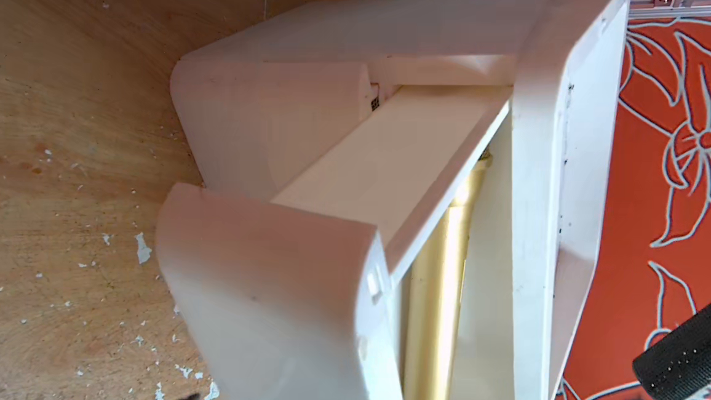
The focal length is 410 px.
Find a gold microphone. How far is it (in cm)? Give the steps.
Position in the image: (440, 263)
Edge pixels: (408, 303), (459, 311)
Apparent span = √((459 − 408)² + (311 − 303)²) = 52 px
True span ≈ 3.2 cm
Distance = focal length × true span / apparent span = 410 × 3.2 / 52 = 25.2 cm
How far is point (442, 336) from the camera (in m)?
0.261
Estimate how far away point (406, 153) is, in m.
0.165
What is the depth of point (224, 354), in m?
0.130
